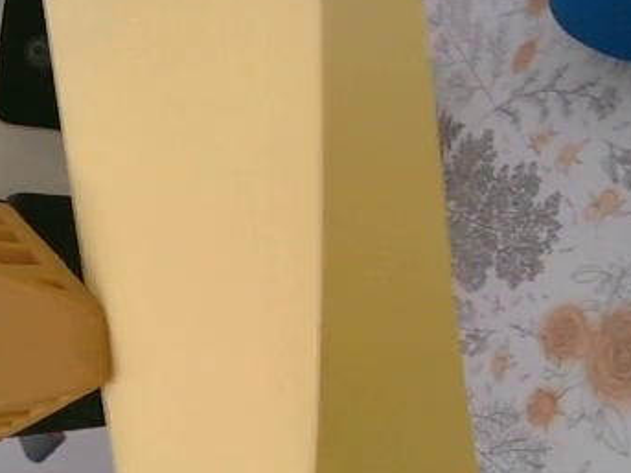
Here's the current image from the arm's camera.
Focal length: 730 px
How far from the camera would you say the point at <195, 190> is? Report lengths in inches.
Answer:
Its depth is about 4.2 inches.
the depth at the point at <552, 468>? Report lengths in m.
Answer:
I'd say 0.342 metres.
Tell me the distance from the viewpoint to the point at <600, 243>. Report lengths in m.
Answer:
I'd say 0.354 metres.
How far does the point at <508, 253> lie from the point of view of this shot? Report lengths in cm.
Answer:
Roughly 42.2 centimetres from the viewpoint.
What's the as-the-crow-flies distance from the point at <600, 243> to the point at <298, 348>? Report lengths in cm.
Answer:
I'd say 29.6 centimetres.
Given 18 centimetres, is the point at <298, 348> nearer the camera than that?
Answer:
yes
